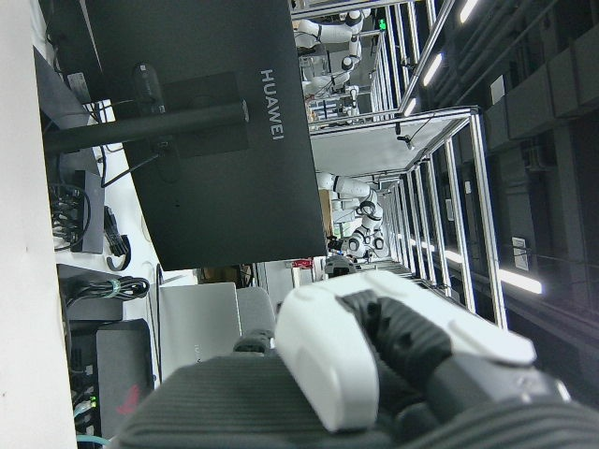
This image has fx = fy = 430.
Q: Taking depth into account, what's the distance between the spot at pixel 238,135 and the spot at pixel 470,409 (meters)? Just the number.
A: 0.655
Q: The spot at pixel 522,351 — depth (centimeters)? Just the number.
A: 8.4
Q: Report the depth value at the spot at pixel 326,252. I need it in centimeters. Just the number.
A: 72.4
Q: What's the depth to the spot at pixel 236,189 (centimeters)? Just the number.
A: 72.4
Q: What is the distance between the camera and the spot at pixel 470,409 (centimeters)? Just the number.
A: 7.2
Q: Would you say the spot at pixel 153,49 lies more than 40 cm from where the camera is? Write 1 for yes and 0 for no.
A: 1
